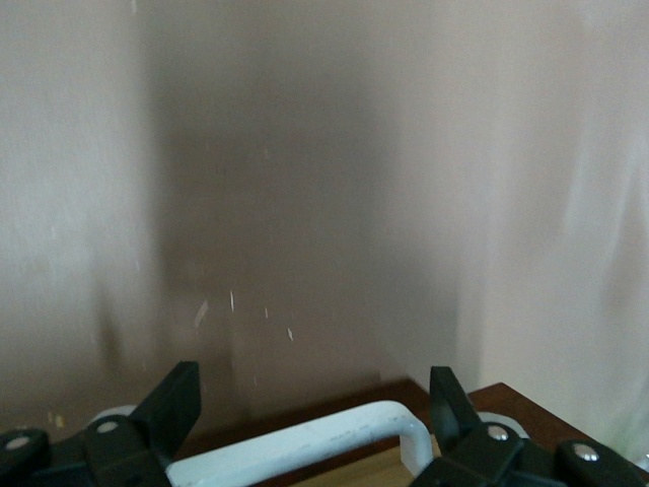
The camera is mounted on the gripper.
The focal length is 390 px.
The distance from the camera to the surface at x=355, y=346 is 31 cm.
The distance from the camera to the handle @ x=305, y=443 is 15 cm.
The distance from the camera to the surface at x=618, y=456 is 9 cm.
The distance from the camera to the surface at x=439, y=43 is 28 cm.
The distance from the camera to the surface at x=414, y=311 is 32 cm.
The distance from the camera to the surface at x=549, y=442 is 26 cm.
